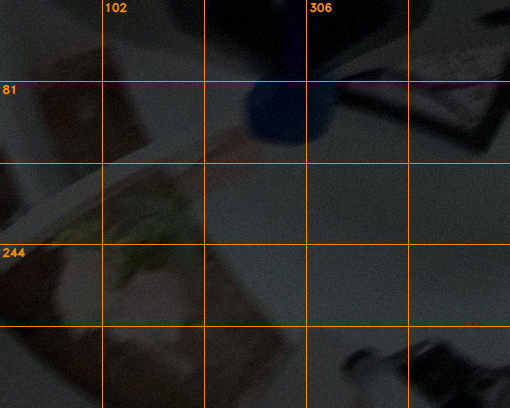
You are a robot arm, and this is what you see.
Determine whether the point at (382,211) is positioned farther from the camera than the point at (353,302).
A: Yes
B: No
B: No
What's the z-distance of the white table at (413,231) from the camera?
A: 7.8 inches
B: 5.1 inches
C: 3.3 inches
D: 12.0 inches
A: 7.8 inches
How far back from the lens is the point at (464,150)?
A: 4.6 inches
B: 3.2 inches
A: 4.6 inches
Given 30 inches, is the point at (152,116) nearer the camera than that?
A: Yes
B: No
A: Yes
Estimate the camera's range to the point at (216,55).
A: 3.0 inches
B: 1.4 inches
A: 3.0 inches
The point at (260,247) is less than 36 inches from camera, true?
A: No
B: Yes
B: Yes
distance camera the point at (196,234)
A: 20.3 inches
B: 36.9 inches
A: 20.3 inches
